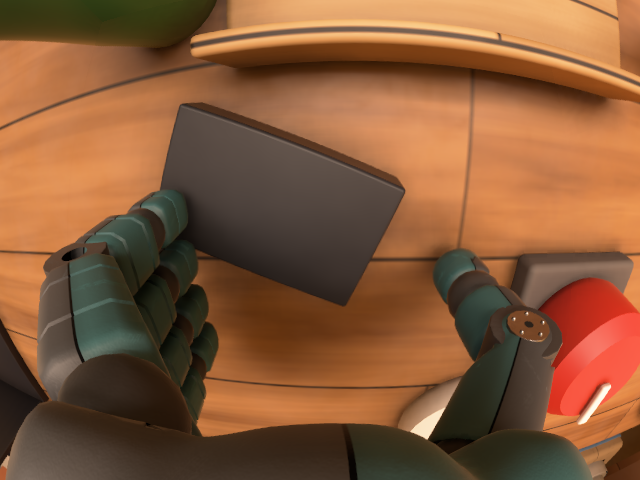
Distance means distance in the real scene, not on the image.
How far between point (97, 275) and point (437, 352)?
0.23 m

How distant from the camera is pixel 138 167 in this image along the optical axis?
180 millimetres

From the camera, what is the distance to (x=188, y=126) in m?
0.14

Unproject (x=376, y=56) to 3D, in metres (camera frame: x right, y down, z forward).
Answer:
(0.026, -0.085, 0.131)

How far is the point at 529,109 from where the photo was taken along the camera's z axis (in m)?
0.15

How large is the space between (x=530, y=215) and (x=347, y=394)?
19.8 centimetres

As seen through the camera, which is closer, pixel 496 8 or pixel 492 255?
pixel 496 8

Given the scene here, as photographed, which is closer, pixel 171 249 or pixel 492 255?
pixel 171 249

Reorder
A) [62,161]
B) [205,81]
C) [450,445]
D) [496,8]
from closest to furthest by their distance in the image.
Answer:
[450,445] < [496,8] < [205,81] < [62,161]

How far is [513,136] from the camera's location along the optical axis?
157 mm

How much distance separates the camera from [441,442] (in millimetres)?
73

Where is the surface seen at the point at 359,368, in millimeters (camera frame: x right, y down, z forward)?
(31, 100, 235)

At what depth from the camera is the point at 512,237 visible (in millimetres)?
183

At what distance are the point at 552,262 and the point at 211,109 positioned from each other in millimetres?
221

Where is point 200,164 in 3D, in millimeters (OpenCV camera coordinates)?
(-60, -38, 150)

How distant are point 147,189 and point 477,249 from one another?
215mm

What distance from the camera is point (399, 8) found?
0.13 m

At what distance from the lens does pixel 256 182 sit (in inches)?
6.01

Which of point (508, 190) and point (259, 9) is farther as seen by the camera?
point (508, 190)

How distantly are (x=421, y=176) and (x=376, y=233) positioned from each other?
0.04 meters

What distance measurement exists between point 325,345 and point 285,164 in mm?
139

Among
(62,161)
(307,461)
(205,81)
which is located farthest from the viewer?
(62,161)

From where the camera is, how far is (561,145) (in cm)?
15.5
